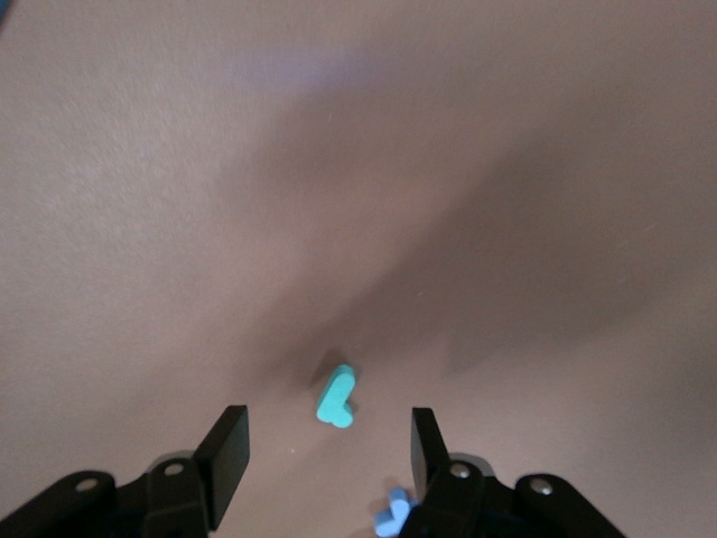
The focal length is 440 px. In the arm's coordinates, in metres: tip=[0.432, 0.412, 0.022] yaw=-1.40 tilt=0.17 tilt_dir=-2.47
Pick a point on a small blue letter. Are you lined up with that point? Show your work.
Small blue letter: pixel (392, 517)
Going straight down, the gripper lands at: (331, 396)
Offset right in the image ≈ 0.028 m
Offset up in the image ≈ -0.073 m
Image right, in the arm's axes = (cos(yaw), sin(yaw)) = (cos(-1.40), sin(-1.40)) = (0.170, -0.985)
Image up, in the arm's axes = (-sin(yaw), cos(yaw)) = (0.985, 0.170)
Move = offset right × image right + offset up × image up = 0.028 × (0.170, -0.985) + (-0.073) × (0.985, 0.170) = (-0.067, -0.040) m
Goal = tip + move = (0.432, 0.412) + (-0.067, -0.040) = (0.365, 0.372) m
Length of the move = √((-0.067)² + (-0.040)²) = 0.078 m
Lined up (within 0.02 m)? 0.078 ≥ 0.02, so no
